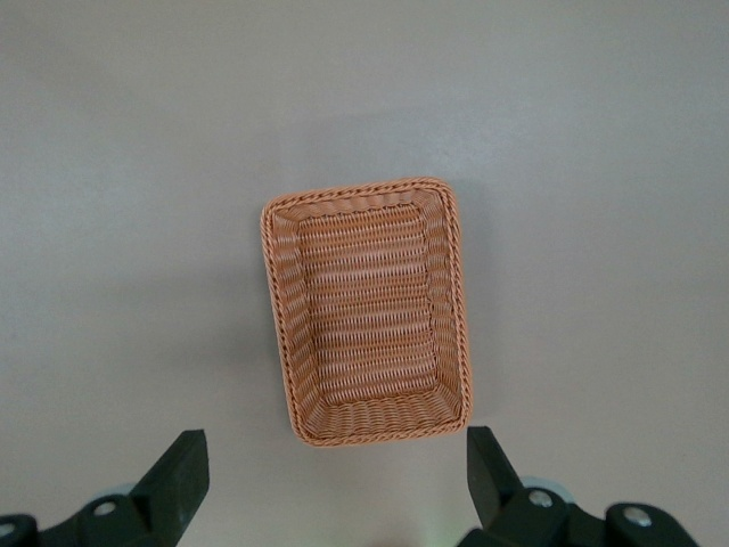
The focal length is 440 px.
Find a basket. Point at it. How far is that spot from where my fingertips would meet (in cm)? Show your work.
Where the fingertips would meet: pixel (338, 435), depth ~ 16.4 cm
Basket: pixel (362, 259), depth ~ 60.3 cm
Forward = object depth - fingertip depth = 60.3 - 16.4 = 43.9 cm
Right of the fingertips ~ 0.5 cm
Down from the fingertips ~ -8.2 cm
Distance = sqrt(forward**2 + right**2 + down**2) = sqrt(43.9**2 + 0.5**2 + (-8.2)**2) = 44.7 cm
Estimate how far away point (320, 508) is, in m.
0.67
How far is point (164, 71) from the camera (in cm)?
57.0
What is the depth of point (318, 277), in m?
0.61
